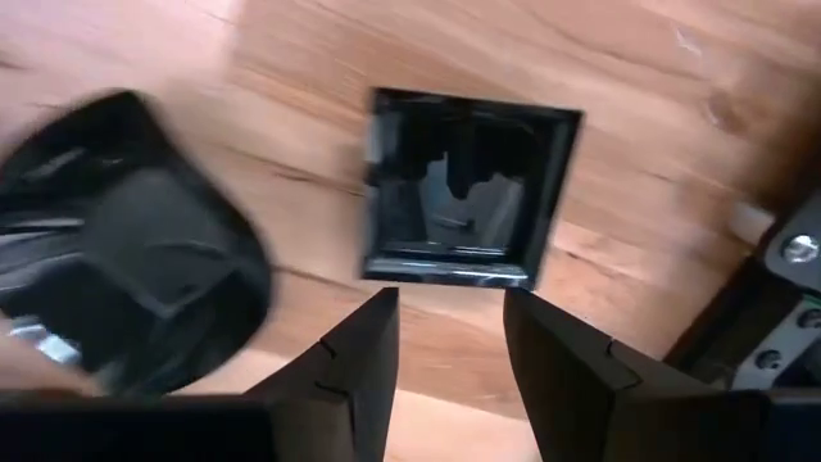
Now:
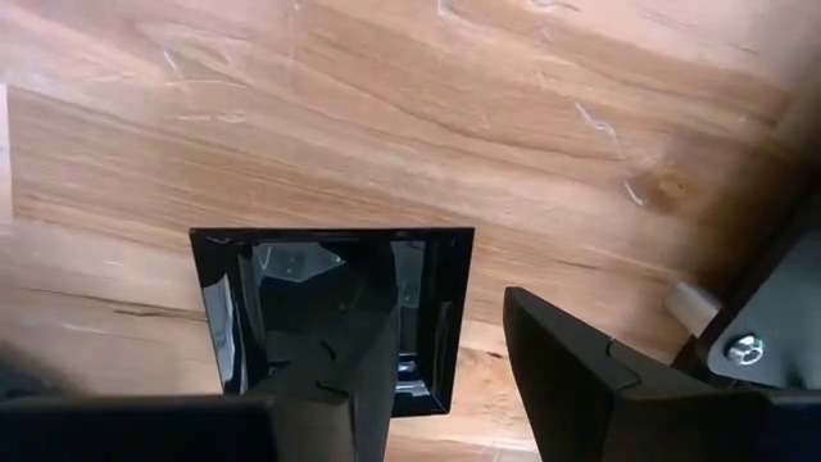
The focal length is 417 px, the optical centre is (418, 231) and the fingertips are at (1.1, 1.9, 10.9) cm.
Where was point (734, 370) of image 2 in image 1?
[790, 269]
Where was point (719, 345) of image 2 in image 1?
[774, 247]
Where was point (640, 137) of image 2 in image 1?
[722, 61]
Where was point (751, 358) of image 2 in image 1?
[805, 255]
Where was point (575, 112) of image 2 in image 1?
[670, 31]
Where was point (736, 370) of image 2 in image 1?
[793, 269]
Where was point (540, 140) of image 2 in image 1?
[639, 54]
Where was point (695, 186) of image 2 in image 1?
[765, 111]
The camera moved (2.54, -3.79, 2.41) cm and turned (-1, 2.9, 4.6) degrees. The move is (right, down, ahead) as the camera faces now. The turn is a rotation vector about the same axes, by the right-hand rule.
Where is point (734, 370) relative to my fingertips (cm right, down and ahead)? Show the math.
Same point in image 1: (790, 269)
Lens distortion: small
Corrected for the turn = (790, 269) rotated by (1, -2.9, -4.6) degrees = (755, 232)
Shift in y = 232 − 370 = -138 px
Pixels from centre = 232 − 231 = 1 px
Depth = (focal length × move down − pixels from centre × move ahead) ÷ shift = (417 × (-3.79) − 1 × 2.41) ÷ (-138) = (-1580.43 − 2.41) ÷ (-138) = -1582.84 ÷ (-138) = 11.5 cm
Right of the camera ≈ 8.9 cm
Down from the camera ≈ 3.9 cm
Offset = (right, down, depth) − fingertips = (8.9, 3.9, 11.5) − (1.1, 1.9, 10.9) = (7.8, 2.0, 0.6) cm
Between the fingers? no
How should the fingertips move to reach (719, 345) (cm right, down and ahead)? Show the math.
Same point in image 1: (774, 247)
Lens distortion: small
Corrected for the turn = (774, 247) rotated by (1, -2.9, -4.6) degrees = (739, 213)
Shift in y = 213 − 345 = -132 px
Pixels from centre = 213 − 231 = -18 px
Depth = (focal length × move down − pixels from centre × move ahead) ÷ shift = (417 × (-3.79) − (-18) × 2.41) ÷ (-132) = (-1580.43 − (-43.38)) ÷ (-132) = -1537.05 ÷ (-132) = 11.6 cm
Right of the camera ≈ 8.5 cm
Down from the camera ≈ 3.3 cm
Offset = (right, down, depth) − fingertips = (8.5, 3.3, 11.6) − (1.1, 1.9, 10.9) = (7.4, 1.4, 0.7) cm
Between the fingers? no
